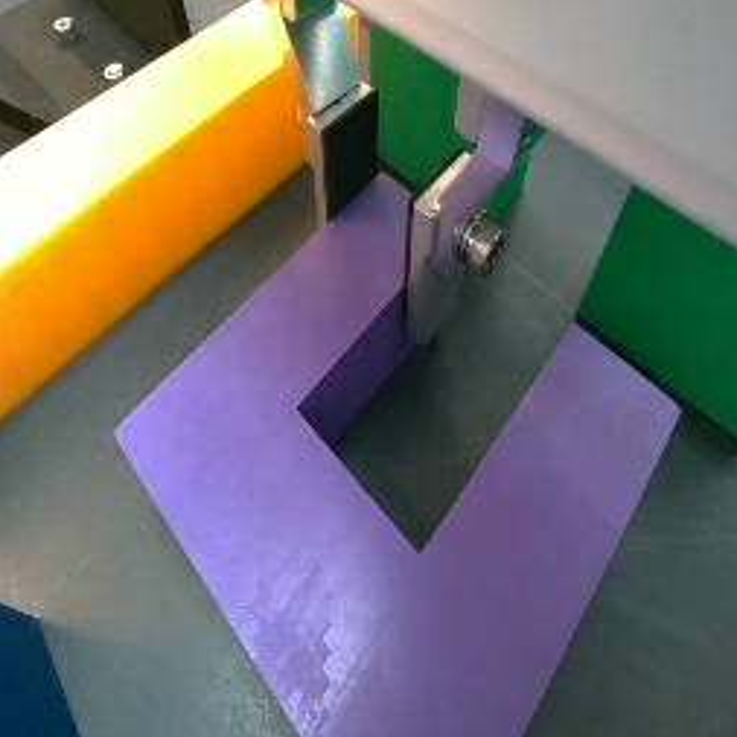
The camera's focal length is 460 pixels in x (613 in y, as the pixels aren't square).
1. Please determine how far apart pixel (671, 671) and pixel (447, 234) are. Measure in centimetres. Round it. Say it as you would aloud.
Ten centimetres
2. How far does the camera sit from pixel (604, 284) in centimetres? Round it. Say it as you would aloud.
Fifteen centimetres
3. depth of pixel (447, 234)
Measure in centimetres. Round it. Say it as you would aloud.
Twelve centimetres
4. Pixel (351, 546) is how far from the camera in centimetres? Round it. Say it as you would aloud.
Eleven centimetres
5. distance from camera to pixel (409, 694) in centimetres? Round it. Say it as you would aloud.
Nine centimetres
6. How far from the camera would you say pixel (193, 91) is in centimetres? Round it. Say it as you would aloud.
Sixteen centimetres
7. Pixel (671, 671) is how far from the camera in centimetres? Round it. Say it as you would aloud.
Twelve centimetres
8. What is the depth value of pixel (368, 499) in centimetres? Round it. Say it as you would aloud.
Eleven centimetres
